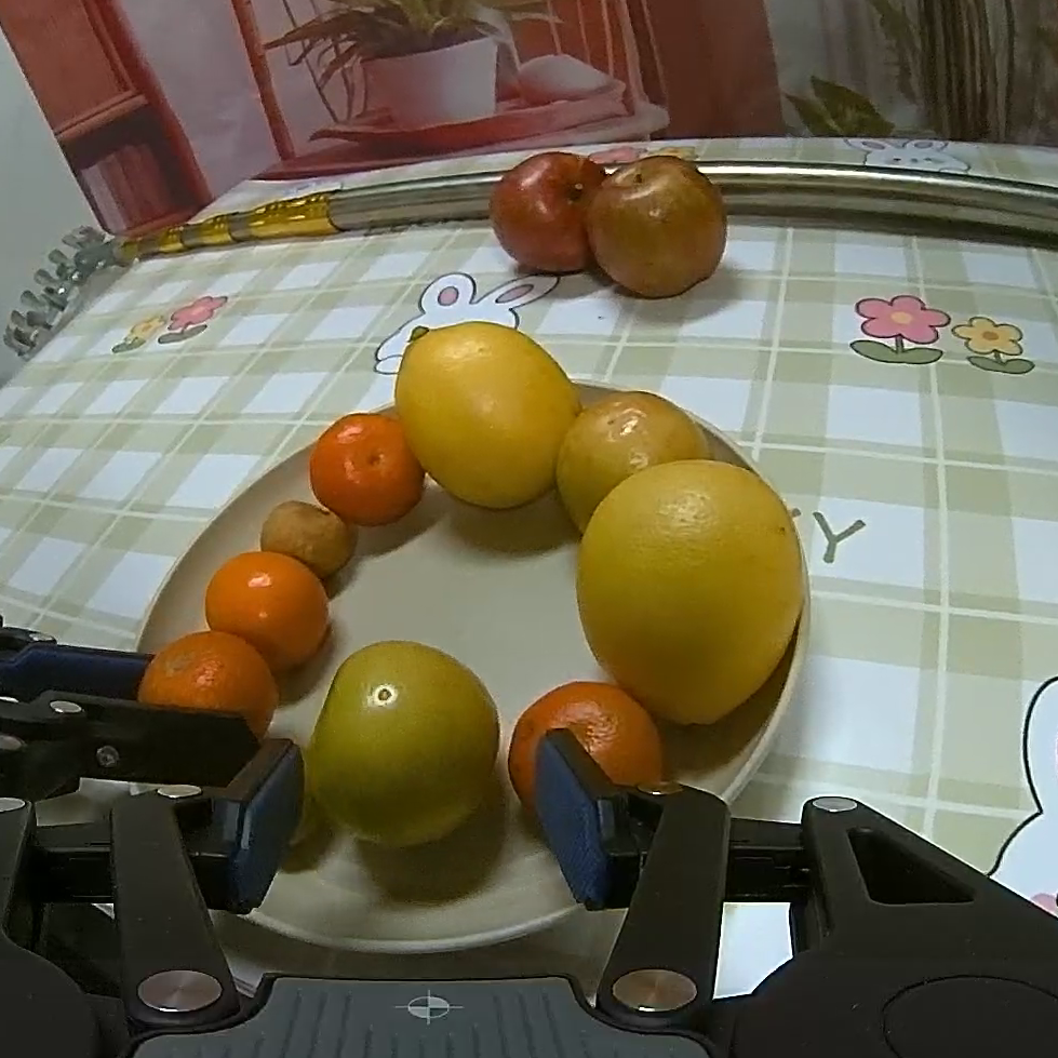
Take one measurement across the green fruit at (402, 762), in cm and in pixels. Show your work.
Actual size: about 4.0 cm
Opposite edges: (402, 641), (402, 848)
Apparent size = 848 - 641 = 207 px
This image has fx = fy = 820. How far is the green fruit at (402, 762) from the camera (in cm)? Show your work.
Depth = focal length * actual size / apparent size = 820 * 4.0 / 207 = 15.8 cm
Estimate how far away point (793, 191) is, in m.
0.351
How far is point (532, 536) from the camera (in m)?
0.258
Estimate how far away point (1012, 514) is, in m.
0.206
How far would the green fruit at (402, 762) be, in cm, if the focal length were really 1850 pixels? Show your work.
Depth = focal length * actual size / apparent size = 1850 * 4.0 / 207 = 35.7 cm
